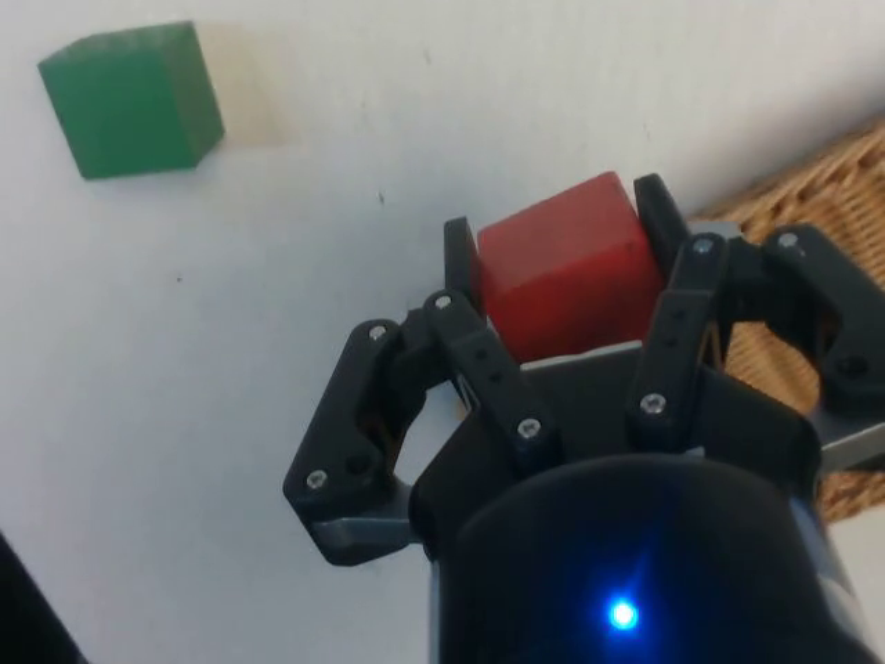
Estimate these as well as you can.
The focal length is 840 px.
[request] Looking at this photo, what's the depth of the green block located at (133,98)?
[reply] Approximately 33.1 cm
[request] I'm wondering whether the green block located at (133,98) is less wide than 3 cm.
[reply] No
